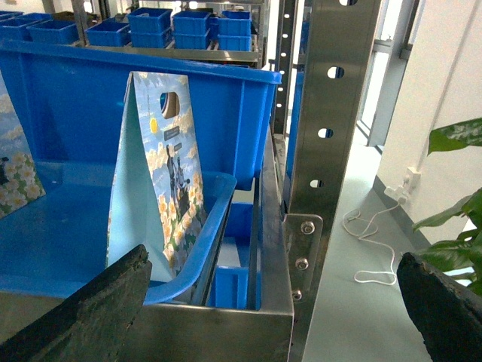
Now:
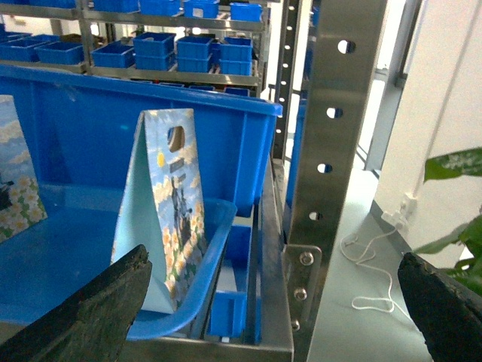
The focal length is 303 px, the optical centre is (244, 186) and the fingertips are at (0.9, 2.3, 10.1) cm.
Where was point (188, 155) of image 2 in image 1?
[183, 123]
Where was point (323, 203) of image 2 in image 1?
[324, 169]
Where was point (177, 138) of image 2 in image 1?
[171, 105]
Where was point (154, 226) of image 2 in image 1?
[149, 194]
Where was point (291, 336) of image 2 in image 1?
[292, 302]
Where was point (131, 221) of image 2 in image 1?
[125, 189]
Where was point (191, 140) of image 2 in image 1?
[187, 108]
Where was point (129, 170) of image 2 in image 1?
[121, 136]
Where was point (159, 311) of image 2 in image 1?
[158, 280]
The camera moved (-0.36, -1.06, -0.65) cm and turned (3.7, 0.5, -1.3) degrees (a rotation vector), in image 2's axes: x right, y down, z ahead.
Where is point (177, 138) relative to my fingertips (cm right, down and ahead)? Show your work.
Same point in image 1: (171, 105)
Lens distortion: small
With the camera's turn undone = (171, 105) rotated by (-3.7, -0.5, 1.3) degrees = (171, 124)
Parallax in y = 124 − 138 = -14 px
Pixels from centre = 124 − 186 = -62 px
Depth = (focal length × move down − pixels from centre × move ahead) / parallax = (303 × (-1.06) − (-62) × (-0.65)) / (-14) = (-321.18 − 40.3) / (-14) = -361.48 / (-14) = 25.8 cm
Right of the camera = (x − centre x) × depth / focal length = (177 − 244) × 25.8 / 303 = -5.7 cm
Down from the camera = (y − centre y) × depth / focal length = (138 − 186) × 25.8 / 303 = -4.1 cm
Offset = (right, down, depth) − fingertips = (-5.7, -4.1, 25.8) − (0.9, 2.3, 10.1) = (-6.6, -6.4, 15.7) cm
Would closing now pinch that exact spot? no
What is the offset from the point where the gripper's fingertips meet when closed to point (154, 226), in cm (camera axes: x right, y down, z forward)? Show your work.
Same point in image 1: (149, 194)
Lens distortion: small
With the camera's turn undone = (149, 194) rotated by (-3.7, -0.5, 1.3) degrees = (145, 211)
Parallax in y = 211 − 226 = -15 px
Pixels from centre = 211 − 186 = 25 px
Depth = (focal length × move down − pixels from centre × move ahead) / parallax = (303 × (-1.06) − 25 × (-0.65)) / (-15) = (-321.18 − (-16.25)) / (-15) = -304.93 / (-15) = 20.3 cm
Right of the camera = (x − centre x) × depth / focal length = (154 − 244) × 20.3 / 303 = -6.0 cm
Down from the camera = (y − centre y) × depth / focal length = (226 − 186) × 20.3 / 303 = 2.7 cm
Offset = (right, down, depth) − fingertips = (-6.0, 2.7, 20.3) − (0.9, 2.3, 10.1) = (-6.9, 0.4, 10.2) cm
Would closing now pinch that exact spot? no
